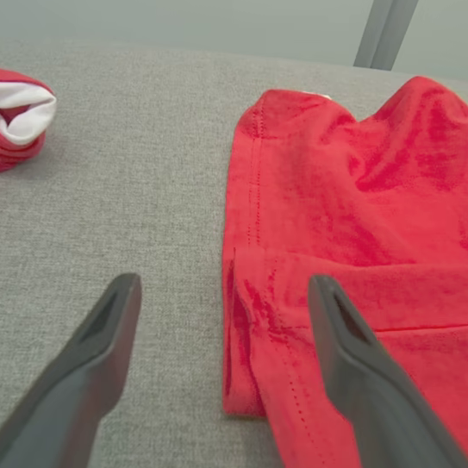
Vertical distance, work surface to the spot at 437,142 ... 0.02 m
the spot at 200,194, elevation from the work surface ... 0.00 m
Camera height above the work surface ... 0.14 m
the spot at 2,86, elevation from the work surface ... 0.04 m
